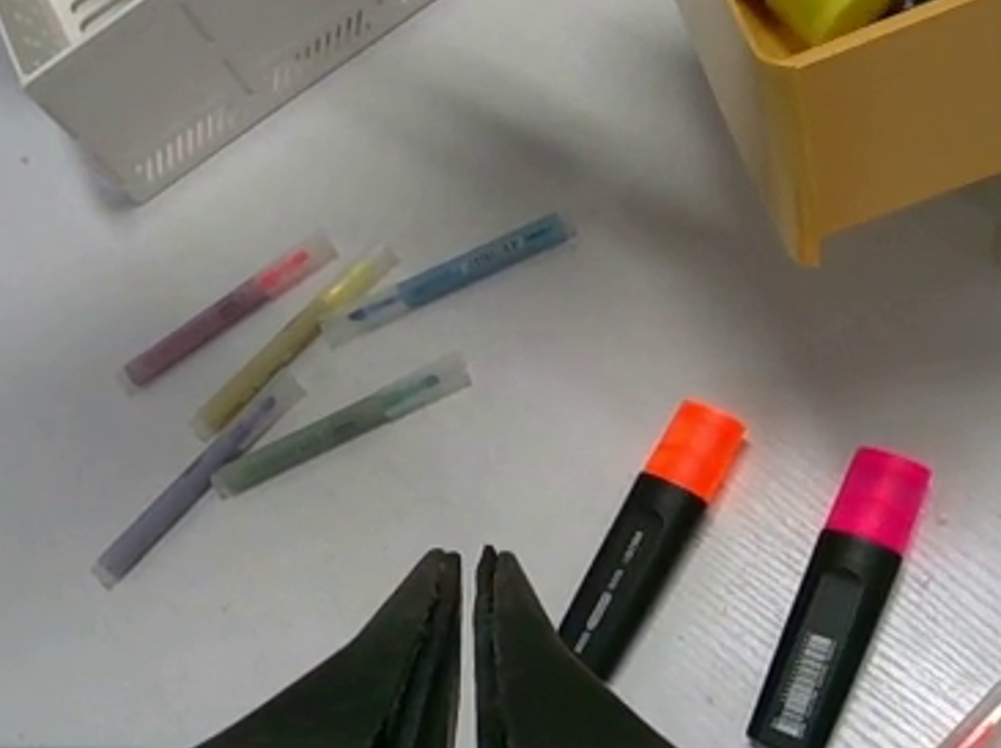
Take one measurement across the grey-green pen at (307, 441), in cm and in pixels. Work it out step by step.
Physical size ≈ 11.9 cm
Endpoints: (214, 485), (465, 368)
Size in the image = sqrt((465 - 214)^2 + (485 - 368)^2) = 277 px
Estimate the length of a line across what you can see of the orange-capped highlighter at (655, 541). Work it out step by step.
Physical size ≈ 2.6 cm
Endpoints: (615, 518), (679, 555)
Size in the image = sqrt((679 - 615)^2 + (555 - 518)^2) = 74 px
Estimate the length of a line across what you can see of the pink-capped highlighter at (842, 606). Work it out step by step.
Physical size ≈ 2.6 cm
Endpoints: (798, 590), (878, 620)
Size in the image = sqrt((878 - 798)^2 + (620 - 590)^2) = 85 px
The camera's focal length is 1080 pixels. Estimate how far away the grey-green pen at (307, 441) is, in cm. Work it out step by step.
Distance from the camera = focal length * physical size / size in the image = 1080 * 11.9 / 277 = 46.4 cm
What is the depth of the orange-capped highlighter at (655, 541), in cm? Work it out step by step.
Distance from the camera = focal length * physical size / size in the image = 1080 * 2.6 / 74 = 37.9 cm
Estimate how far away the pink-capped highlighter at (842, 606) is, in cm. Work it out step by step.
Distance from the camera = focal length * physical size / size in the image = 1080 * 2.6 / 85 = 33.0 cm
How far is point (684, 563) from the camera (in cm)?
38.0
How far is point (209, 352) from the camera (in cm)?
50.1
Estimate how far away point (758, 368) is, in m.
0.403
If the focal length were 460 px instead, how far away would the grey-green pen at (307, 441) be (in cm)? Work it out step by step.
Distance from the camera = focal length * physical size / size in the image = 460 * 11.9 / 277 = 19.8 cm
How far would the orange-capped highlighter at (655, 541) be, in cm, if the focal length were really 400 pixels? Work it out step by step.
Distance from the camera = focal length * physical size / size in the image = 400 * 2.6 / 74 = 14.1 cm
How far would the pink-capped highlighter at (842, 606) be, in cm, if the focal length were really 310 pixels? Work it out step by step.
Distance from the camera = focal length * physical size / size in the image = 310 * 2.6 / 85 = 9.5 cm
